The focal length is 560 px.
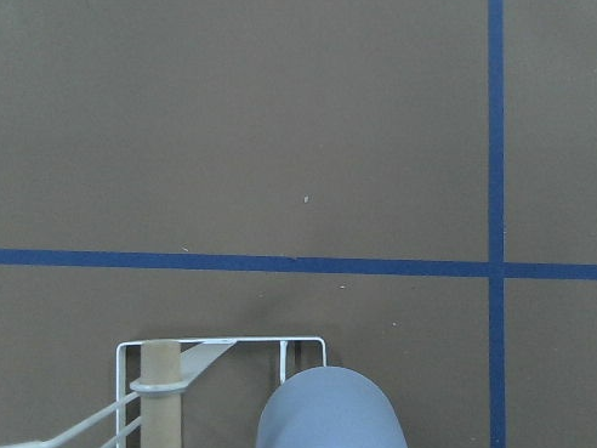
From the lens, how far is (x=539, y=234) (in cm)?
37.3

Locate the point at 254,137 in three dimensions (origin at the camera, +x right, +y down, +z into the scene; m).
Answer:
(-0.030, -0.058, 0.384)

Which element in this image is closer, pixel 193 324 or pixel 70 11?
pixel 193 324

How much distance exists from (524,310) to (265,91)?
22.7 centimetres

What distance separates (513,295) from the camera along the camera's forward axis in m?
0.37

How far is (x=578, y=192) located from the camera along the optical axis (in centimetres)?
37.6

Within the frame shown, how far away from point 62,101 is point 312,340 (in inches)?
9.25

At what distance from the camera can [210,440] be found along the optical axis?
36.0 cm

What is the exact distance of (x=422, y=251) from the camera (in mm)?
373

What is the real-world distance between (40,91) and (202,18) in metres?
0.12

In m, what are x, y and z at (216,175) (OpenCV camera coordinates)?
(-0.055, -0.033, 0.382)

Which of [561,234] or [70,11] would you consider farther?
[70,11]

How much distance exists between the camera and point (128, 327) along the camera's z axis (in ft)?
1.22

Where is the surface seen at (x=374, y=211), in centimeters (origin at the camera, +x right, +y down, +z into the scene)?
(5.1, -0.8, 37.7)

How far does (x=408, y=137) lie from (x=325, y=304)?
4.93 inches

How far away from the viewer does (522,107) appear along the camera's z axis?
1.258ft

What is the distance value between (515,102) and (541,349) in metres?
0.17

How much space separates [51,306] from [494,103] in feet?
1.07

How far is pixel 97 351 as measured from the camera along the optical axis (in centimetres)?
36.9

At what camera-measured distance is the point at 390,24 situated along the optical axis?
0.39 meters
